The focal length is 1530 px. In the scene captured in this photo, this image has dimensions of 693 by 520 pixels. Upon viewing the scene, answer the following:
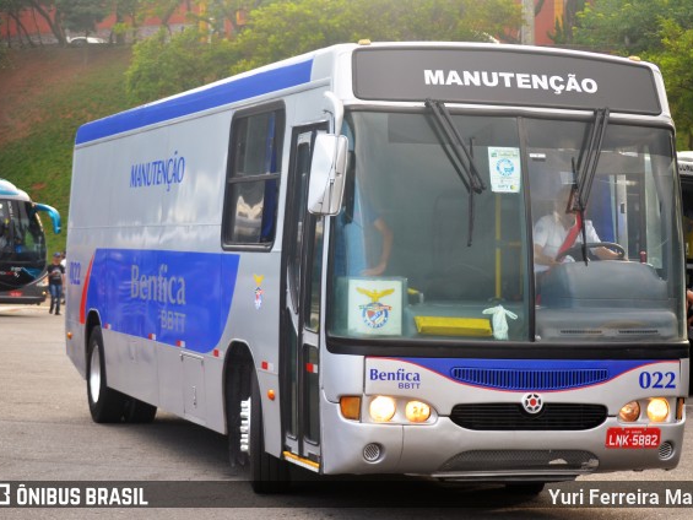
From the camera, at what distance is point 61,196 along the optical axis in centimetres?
6982

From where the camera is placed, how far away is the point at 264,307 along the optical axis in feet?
33.8

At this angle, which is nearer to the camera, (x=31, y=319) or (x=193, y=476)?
(x=193, y=476)

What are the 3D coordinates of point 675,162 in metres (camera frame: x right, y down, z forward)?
(2.06, -0.61, 9.62)

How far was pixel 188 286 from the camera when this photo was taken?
481 inches

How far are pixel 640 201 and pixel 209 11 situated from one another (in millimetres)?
52055

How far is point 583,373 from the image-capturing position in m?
9.02

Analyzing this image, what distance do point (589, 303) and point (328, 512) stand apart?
2.18 meters

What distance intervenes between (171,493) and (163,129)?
3.99 meters

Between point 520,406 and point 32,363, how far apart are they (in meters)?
15.9

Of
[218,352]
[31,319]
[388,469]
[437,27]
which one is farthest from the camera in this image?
[437,27]

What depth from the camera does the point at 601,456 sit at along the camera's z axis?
9086 millimetres

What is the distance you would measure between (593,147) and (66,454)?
18.3ft

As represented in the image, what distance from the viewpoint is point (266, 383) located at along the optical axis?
10.2 metres

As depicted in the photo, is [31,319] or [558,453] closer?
[558,453]

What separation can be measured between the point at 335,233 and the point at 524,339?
1.26m

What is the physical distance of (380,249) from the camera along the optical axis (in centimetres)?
894

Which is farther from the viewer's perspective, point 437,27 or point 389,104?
point 437,27

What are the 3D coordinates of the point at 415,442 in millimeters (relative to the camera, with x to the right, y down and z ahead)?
(392, 1039, 8748)

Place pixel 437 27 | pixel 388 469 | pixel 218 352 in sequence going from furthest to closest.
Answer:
pixel 437 27 → pixel 218 352 → pixel 388 469

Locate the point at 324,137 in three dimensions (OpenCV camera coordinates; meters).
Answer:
(-0.13, -0.70, 8.74)

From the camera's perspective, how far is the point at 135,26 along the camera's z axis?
66.6 metres

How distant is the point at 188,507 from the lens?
1000cm
